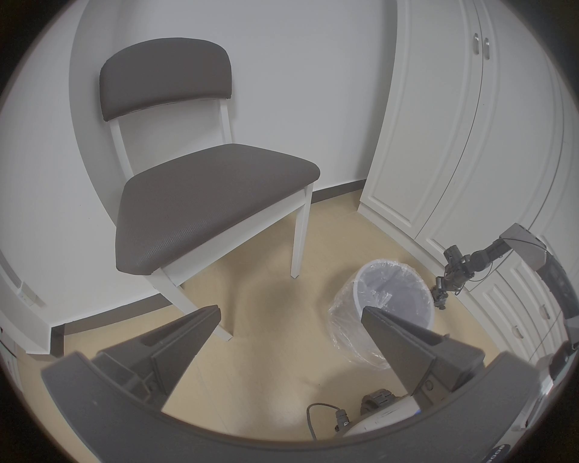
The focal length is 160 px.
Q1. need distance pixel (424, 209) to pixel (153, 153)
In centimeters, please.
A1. Around 112.9cm.

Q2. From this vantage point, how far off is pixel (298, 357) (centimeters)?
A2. 39.4cm or so.

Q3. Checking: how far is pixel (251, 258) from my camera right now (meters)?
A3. Maybe 0.666m.

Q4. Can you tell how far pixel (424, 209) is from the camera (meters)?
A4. Depth: 0.588m.

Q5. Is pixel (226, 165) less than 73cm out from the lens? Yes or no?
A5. yes

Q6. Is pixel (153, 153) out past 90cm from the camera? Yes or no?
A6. no

